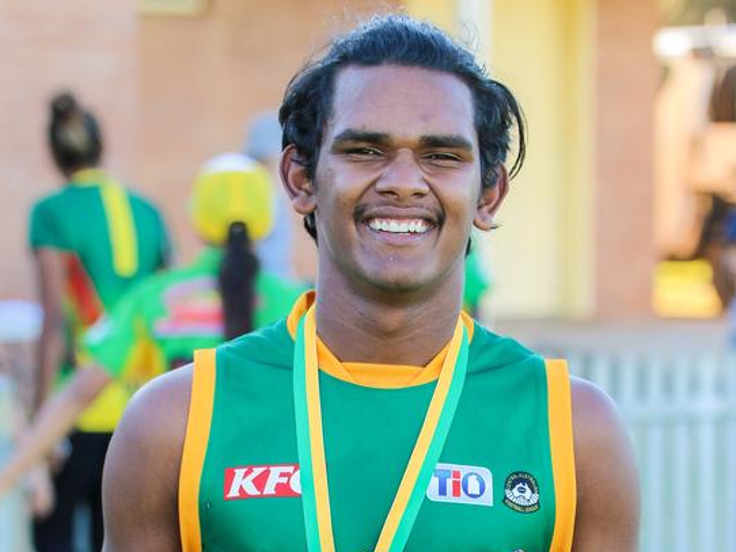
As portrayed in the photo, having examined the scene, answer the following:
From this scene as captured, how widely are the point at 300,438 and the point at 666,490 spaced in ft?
16.9

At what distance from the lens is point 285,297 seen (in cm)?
495

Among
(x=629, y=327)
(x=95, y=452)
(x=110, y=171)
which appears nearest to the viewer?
(x=95, y=452)

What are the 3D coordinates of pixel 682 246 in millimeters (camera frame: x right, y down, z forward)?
(3622, -344, 20667)

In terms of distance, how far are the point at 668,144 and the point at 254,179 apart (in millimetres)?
15585

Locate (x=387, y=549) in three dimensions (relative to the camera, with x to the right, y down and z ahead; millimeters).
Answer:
(26, 368, 2404)

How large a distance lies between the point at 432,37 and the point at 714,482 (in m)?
5.19

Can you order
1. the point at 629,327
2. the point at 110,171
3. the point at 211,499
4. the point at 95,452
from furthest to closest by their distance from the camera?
the point at 629,327 → the point at 110,171 → the point at 95,452 → the point at 211,499

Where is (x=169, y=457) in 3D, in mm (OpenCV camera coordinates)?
(-277, 254, 2499)

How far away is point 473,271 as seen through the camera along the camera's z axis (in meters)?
5.97

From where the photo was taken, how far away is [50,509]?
6.12 metres

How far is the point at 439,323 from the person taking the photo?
2.61m

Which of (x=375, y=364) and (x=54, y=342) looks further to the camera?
(x=54, y=342)

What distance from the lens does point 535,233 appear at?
15203 mm

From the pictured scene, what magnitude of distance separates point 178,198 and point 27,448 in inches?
326

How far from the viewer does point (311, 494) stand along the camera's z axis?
7.98ft

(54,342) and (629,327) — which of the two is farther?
(629,327)

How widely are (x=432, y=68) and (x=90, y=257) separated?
151 inches

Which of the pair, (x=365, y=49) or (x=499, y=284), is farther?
(x=499, y=284)

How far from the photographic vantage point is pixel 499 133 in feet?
8.90

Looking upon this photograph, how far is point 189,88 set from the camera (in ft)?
44.7

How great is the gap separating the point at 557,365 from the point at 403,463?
29 cm

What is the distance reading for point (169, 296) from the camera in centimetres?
493
